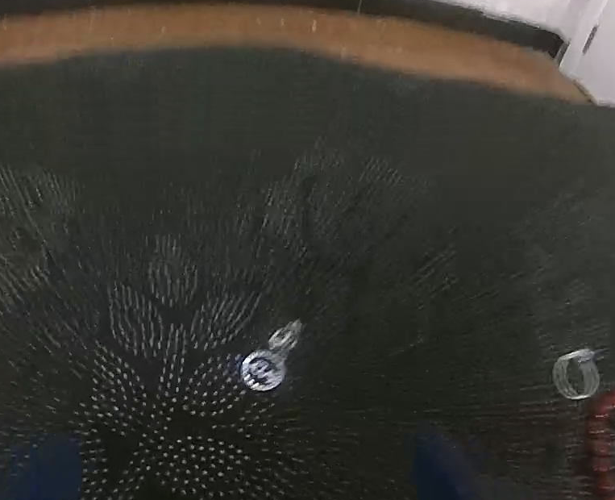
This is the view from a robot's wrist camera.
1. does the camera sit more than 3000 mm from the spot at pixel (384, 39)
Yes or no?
no
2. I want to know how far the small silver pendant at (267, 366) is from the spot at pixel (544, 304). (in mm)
124 mm
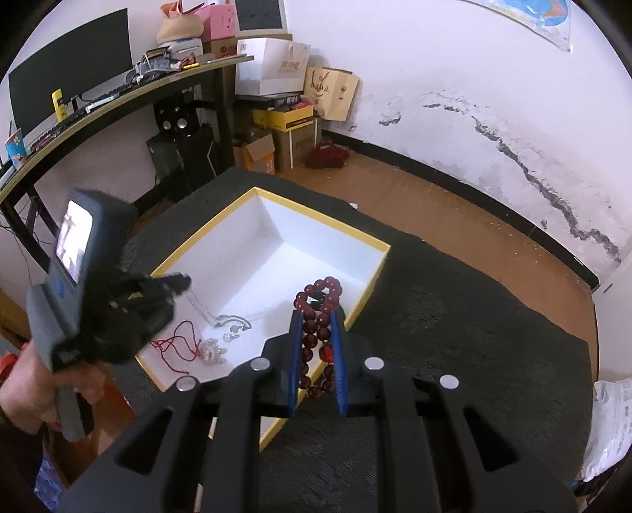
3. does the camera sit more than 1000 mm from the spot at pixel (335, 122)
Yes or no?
yes
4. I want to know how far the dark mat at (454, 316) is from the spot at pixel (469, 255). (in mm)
889 mm
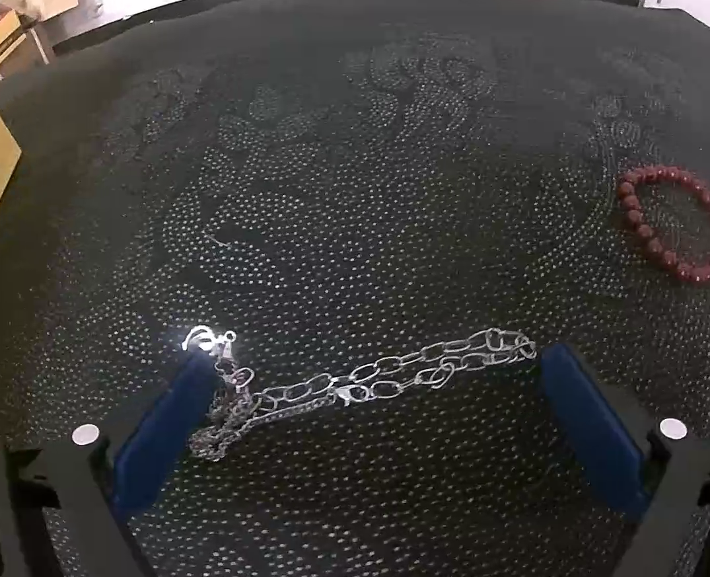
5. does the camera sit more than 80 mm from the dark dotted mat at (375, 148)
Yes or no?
yes
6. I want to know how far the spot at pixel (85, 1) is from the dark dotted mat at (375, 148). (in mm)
1637 mm
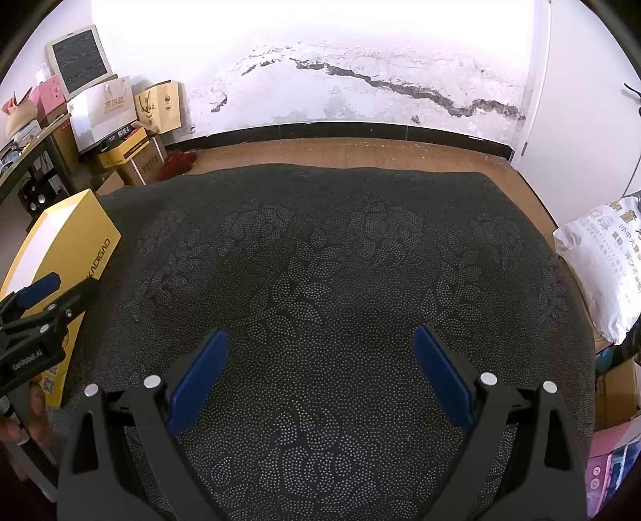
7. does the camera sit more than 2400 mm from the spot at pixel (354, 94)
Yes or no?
no
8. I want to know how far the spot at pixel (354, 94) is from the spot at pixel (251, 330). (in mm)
1429 mm
